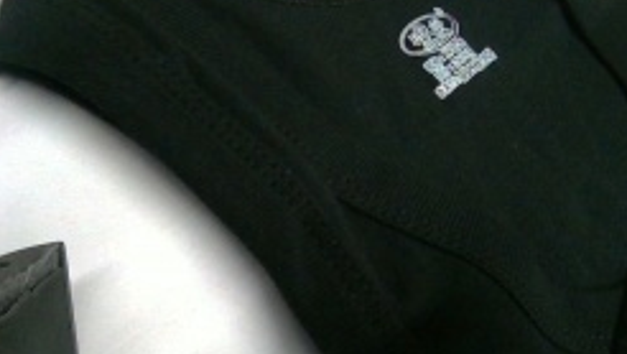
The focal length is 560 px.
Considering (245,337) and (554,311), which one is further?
(554,311)

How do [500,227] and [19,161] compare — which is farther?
[500,227]

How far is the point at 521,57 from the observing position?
0.174 meters

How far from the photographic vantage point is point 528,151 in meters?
0.156

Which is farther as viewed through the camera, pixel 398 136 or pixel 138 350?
pixel 398 136

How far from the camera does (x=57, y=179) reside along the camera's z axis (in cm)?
10.8

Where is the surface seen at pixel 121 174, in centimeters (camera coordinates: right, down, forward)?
(-4.0, 0.0, 11.3)

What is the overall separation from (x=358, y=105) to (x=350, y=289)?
0.158ft

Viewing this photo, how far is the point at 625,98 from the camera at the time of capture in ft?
0.603

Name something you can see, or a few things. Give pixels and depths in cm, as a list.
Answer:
- small pale logo [442, 52]: 16.1 cm

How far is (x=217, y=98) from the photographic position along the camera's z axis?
124 millimetres

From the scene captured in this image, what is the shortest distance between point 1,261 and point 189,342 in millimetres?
40

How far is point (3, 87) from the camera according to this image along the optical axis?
0.367ft

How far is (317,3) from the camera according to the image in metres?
0.151

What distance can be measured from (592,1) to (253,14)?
12.8cm

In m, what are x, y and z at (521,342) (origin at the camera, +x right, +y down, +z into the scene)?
(0.048, 0.038, 0.126)

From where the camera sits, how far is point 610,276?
0.146 metres

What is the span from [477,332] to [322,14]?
8.9 centimetres
